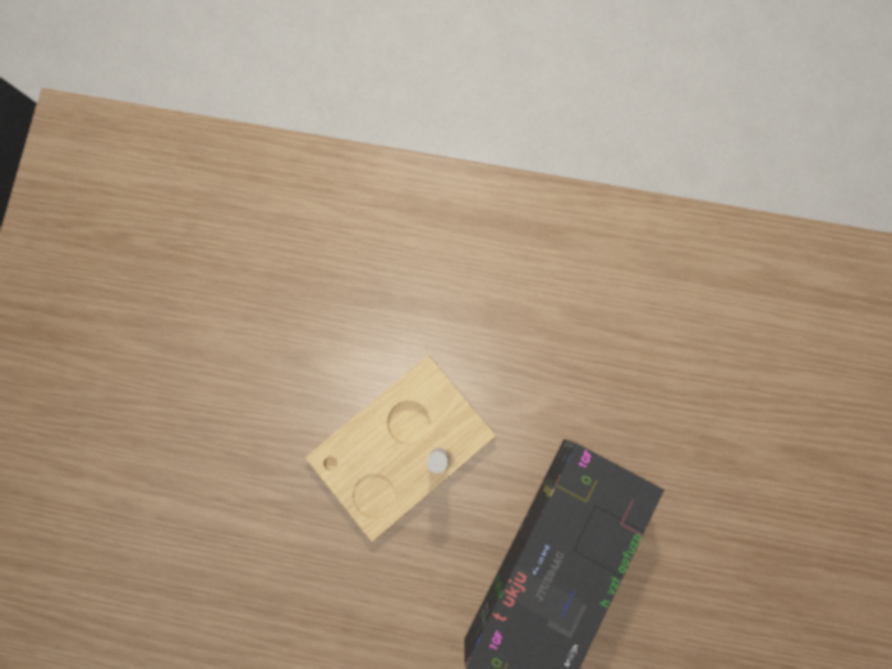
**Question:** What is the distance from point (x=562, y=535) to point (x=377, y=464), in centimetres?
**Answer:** 18

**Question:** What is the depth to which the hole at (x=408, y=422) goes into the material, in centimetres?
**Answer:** 1

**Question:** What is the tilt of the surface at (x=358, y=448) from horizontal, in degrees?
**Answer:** 0

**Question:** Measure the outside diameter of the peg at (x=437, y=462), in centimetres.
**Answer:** 2

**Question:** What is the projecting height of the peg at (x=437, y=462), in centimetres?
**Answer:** 5

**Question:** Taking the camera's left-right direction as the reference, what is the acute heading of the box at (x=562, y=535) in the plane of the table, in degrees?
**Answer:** 62

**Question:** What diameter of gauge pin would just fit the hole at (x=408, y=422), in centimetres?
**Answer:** 4

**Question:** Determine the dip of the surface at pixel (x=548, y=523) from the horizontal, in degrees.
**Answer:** 0

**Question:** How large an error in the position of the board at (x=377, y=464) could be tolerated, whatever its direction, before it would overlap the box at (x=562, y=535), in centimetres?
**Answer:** 6

